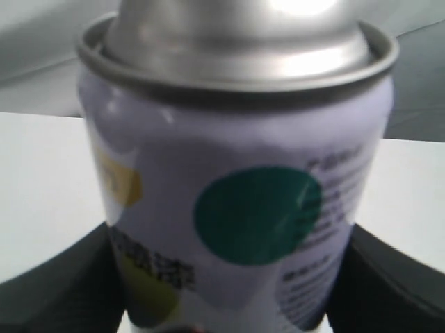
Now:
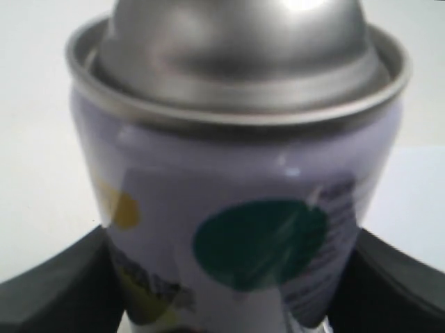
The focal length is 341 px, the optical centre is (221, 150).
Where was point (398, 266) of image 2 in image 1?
on the gripper
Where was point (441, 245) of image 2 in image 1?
out of view
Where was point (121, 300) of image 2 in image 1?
on the gripper
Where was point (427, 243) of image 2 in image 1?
out of view
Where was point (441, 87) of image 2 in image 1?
out of view
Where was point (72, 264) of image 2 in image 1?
on the gripper
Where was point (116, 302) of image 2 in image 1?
on the gripper
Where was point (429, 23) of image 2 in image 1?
out of view
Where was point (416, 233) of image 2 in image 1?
out of view
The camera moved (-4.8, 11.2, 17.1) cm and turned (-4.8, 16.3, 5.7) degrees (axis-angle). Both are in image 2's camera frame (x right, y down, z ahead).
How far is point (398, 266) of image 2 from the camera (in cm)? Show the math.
In image 1: it moves with the camera, so can't triangulate
Depth by eye ≈ 7.6 cm
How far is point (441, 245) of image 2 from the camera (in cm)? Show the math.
In image 1: out of view, so can't triangulate
Depth by eye ≈ 19.7 cm
